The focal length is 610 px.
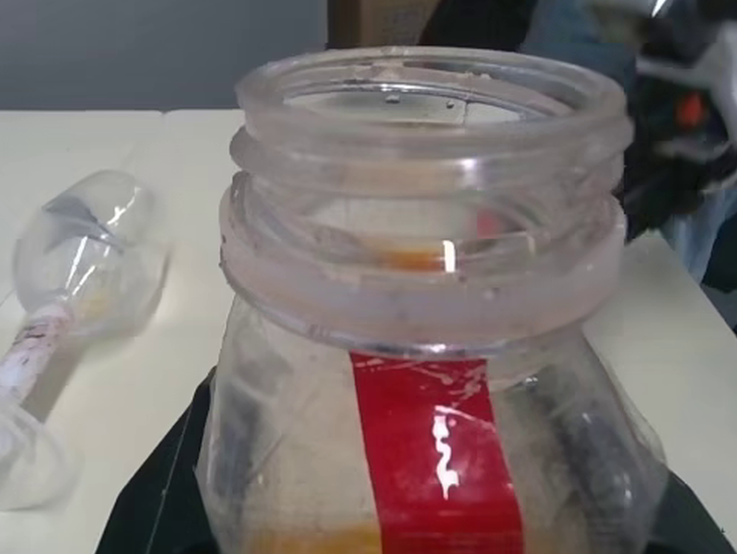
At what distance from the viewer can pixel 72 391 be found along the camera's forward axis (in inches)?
11.36

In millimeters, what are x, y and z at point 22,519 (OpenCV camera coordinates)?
(-139, 97, 226)

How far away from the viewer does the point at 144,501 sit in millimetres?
62

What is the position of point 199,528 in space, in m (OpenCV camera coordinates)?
(-0.017, 0.026, 0.059)

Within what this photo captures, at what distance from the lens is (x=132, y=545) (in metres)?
0.058

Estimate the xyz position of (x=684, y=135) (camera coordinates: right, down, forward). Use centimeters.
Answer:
(12.1, -5.4, 24.3)

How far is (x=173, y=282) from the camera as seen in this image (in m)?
0.361

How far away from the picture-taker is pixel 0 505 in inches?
8.95

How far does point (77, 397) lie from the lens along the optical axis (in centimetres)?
28.5

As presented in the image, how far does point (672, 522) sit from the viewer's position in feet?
0.215

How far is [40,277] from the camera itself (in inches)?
11.24

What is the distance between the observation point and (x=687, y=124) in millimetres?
240
